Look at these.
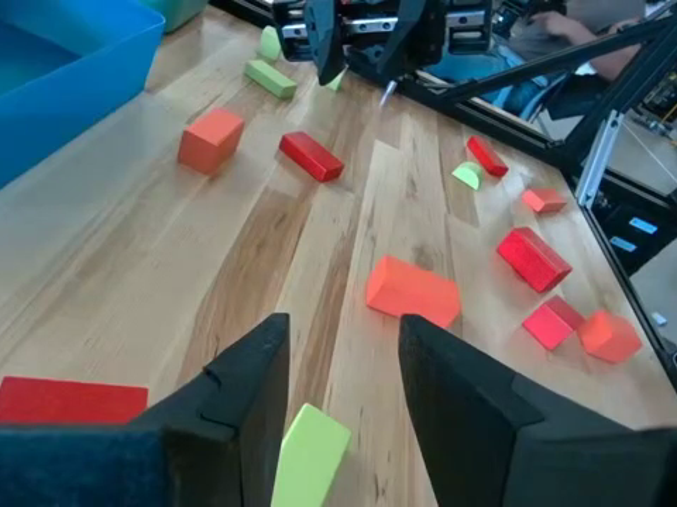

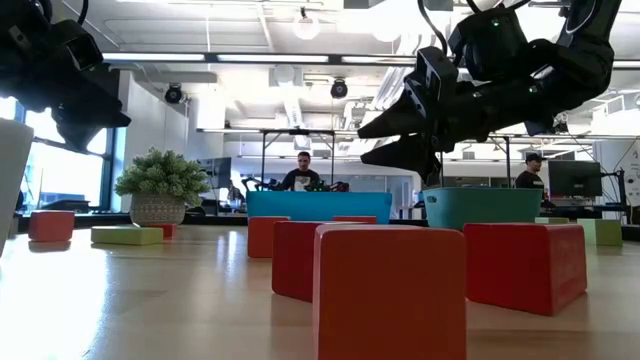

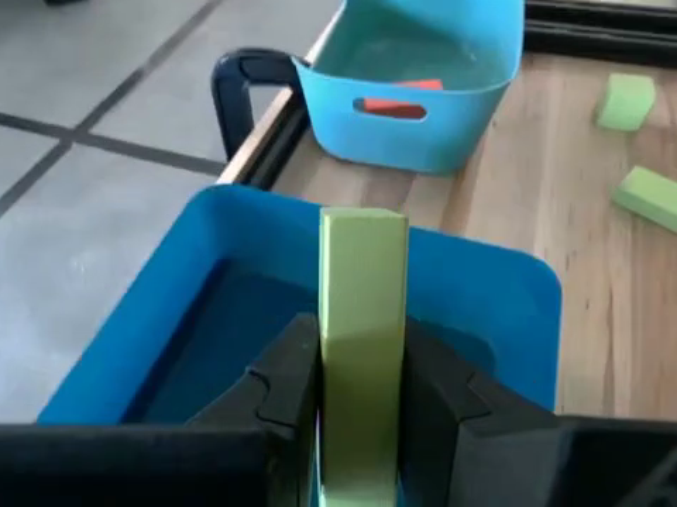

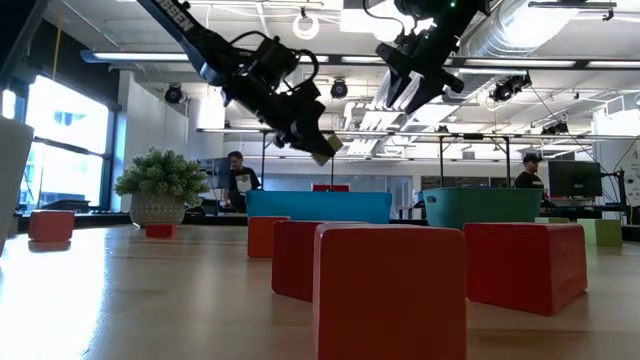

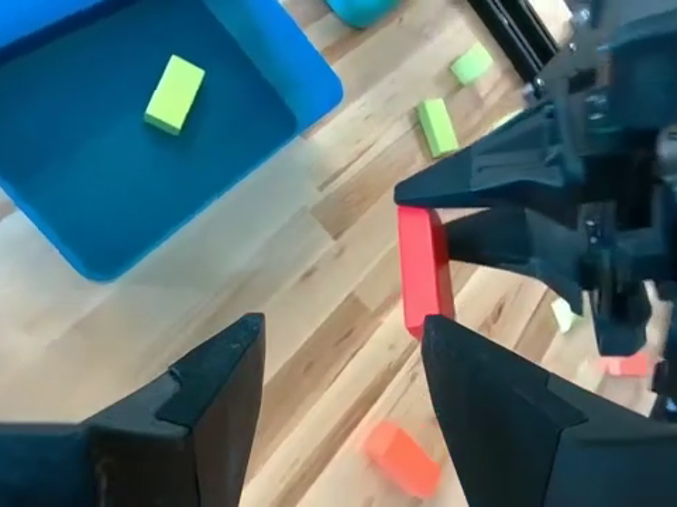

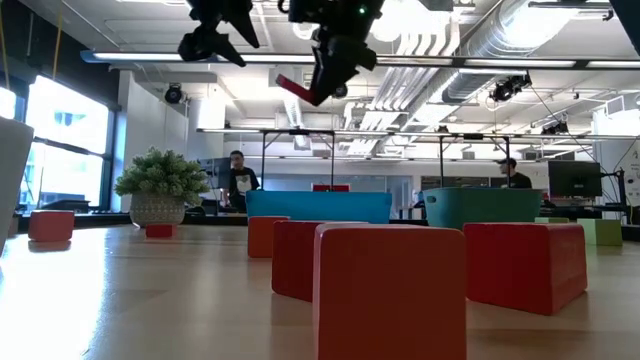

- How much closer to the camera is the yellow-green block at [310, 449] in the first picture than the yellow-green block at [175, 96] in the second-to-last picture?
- 14.2 centimetres
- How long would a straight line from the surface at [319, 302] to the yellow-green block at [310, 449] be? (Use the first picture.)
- 11.7 centimetres
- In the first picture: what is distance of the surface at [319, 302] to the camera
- 32.1 centimetres
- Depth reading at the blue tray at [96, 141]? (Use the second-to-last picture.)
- 34.4 centimetres
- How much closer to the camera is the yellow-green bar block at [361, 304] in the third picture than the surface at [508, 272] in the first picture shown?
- 37.5 centimetres
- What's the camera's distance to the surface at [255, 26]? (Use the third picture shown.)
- 230.3 centimetres
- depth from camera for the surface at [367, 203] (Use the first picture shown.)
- 44.2 centimetres
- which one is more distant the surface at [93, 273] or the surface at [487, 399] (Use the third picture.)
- The surface at [93, 273]
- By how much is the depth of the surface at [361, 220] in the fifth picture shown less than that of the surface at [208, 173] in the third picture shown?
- 117.1 centimetres
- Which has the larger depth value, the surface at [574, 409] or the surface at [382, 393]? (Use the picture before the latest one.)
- The surface at [382, 393]
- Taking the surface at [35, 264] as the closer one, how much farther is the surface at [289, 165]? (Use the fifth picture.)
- 11.4 centimetres
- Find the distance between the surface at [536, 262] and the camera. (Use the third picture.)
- 21.1 centimetres
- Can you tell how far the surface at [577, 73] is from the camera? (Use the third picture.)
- 42.6 centimetres
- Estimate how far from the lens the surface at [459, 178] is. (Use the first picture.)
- 57.2 centimetres
